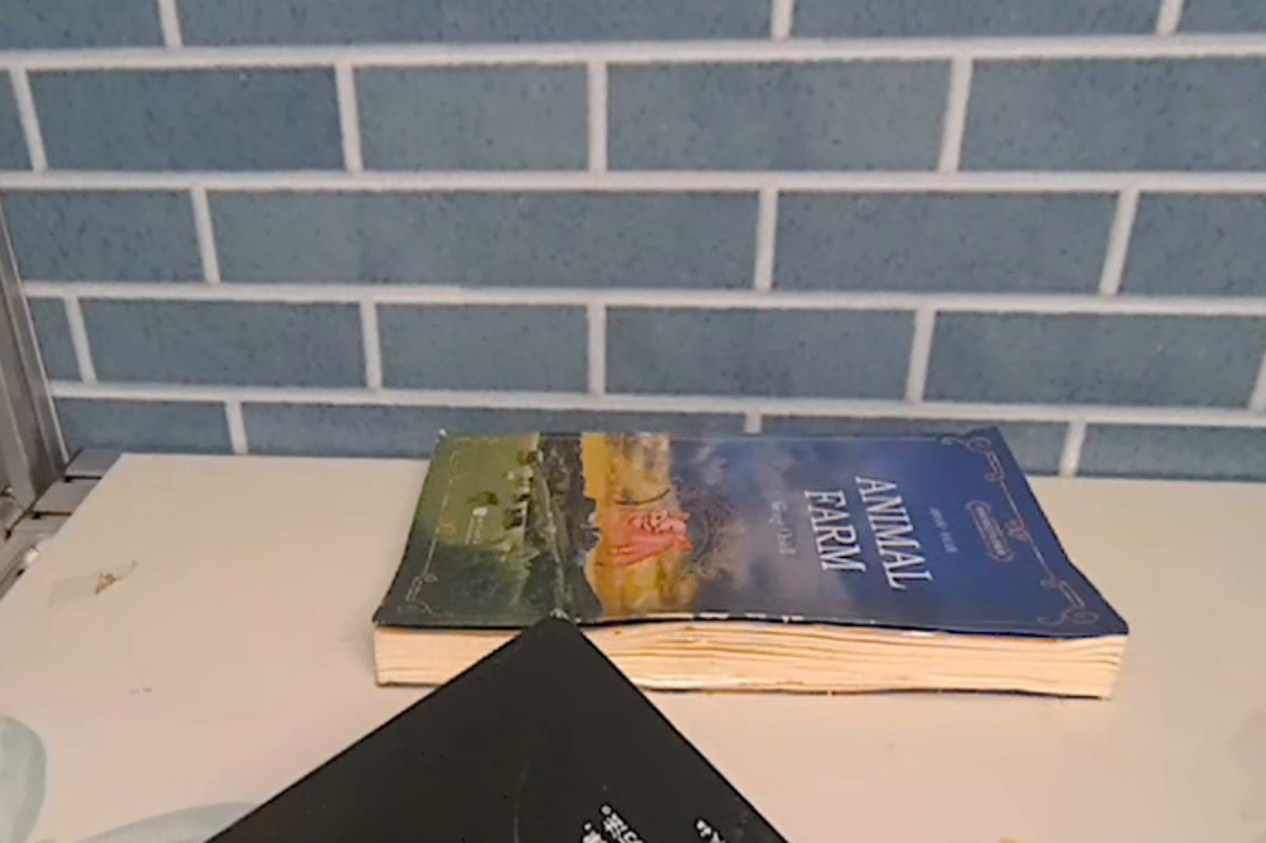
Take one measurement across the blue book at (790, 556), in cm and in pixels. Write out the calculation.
Physical size ≈ 21.0 cm
Opposite edges: (406, 550), (1069, 562)
Size in pixels = √((1069 − 406)² + (562 − 550)²) = 663 px
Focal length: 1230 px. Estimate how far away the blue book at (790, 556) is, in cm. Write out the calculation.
Depth = focal length × physical size / size in pixels = 1230 × 21.0 / 663 = 39.0 cm
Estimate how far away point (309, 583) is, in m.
0.428
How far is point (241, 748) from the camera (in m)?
0.344
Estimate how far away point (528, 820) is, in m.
0.234
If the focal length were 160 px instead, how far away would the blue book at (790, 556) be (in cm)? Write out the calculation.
Depth = focal length × physical size / size in pixels = 160 × 21.0 / 663 = 5.1 cm
